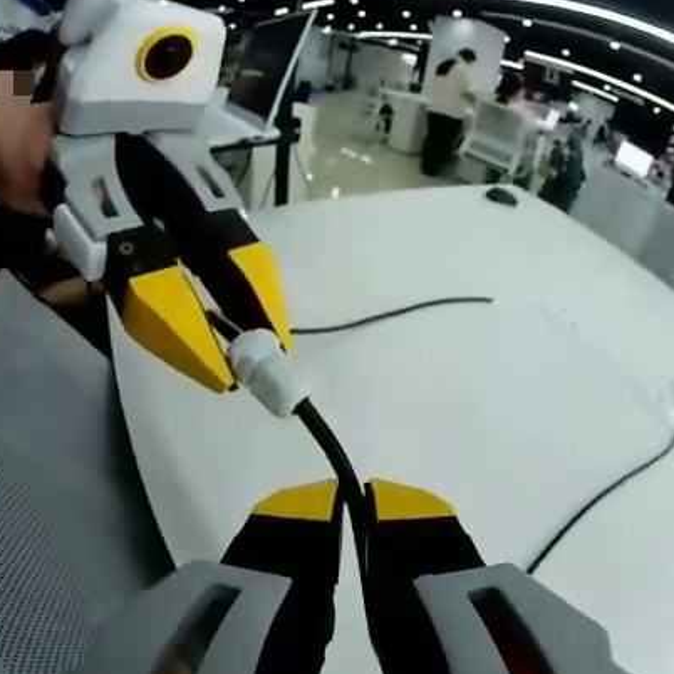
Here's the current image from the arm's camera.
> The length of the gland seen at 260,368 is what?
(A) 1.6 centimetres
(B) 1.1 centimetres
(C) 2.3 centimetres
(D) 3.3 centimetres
(D)
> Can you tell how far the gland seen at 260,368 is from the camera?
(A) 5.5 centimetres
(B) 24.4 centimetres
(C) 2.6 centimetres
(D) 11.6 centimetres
(D)
